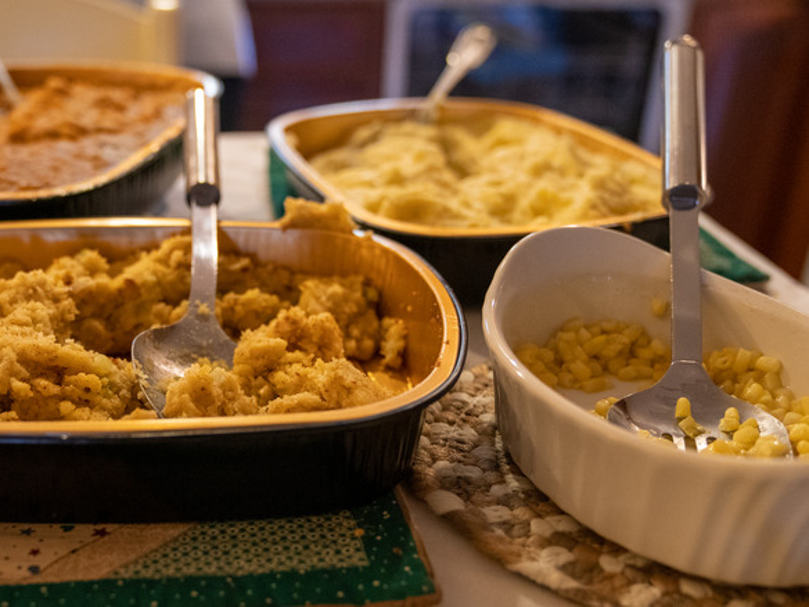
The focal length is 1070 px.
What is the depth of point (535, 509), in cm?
45.5
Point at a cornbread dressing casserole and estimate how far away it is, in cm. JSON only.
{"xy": [94, 334], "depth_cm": 56.2}
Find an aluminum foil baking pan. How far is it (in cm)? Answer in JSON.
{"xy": [121, 451], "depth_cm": 42.0}
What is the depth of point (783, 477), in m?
0.38
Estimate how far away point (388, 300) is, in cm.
57.4
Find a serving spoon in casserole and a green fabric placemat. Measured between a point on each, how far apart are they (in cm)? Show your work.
Serving spoon in casserole: pixel (200, 313), depth: about 55.3 cm
Green fabric placemat: pixel (709, 244), depth: about 70.9 cm
Offset across the image: about 33.1 cm
Depth offset = 70.9 - 55.3 = 15.6 cm
Straight-line distance = sqrt(offset across the image^2 + depth offset^2) = sqrt(33.1^2 + 15.6^2) = 36.6 cm
